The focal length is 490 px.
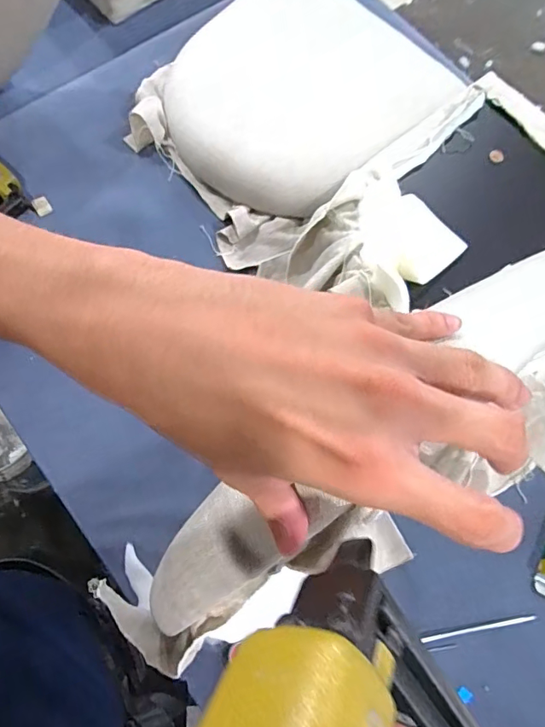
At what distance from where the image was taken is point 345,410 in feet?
0.52

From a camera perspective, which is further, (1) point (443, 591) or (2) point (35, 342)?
(1) point (443, 591)

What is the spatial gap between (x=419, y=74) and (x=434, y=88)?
1.80 inches

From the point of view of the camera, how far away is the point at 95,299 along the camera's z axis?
0.517 feet

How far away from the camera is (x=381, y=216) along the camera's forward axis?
732 millimetres

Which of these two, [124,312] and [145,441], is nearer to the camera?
[124,312]

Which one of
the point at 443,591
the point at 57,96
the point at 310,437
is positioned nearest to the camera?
the point at 310,437

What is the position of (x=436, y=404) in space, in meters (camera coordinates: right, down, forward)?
(0.051, 0.017, 0.166)

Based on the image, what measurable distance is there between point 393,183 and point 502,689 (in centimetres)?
71.1

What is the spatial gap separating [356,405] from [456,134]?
30.49 inches

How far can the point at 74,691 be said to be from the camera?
0.30 meters

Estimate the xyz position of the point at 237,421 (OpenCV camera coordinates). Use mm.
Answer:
(-14, 22, 158)

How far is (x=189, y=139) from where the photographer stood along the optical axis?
87.7cm

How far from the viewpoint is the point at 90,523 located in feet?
2.08

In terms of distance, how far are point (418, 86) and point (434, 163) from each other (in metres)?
0.17

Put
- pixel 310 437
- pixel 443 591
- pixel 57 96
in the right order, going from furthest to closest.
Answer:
1. pixel 57 96
2. pixel 443 591
3. pixel 310 437

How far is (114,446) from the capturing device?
2.258 feet

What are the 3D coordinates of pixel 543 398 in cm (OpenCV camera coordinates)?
(31.2, 5.6, 62.1)

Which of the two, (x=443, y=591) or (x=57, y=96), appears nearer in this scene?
(x=443, y=591)

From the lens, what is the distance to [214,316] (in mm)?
159

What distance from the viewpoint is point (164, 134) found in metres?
0.89

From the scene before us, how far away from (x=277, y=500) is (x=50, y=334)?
11.2 centimetres

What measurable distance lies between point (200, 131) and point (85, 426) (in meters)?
0.53
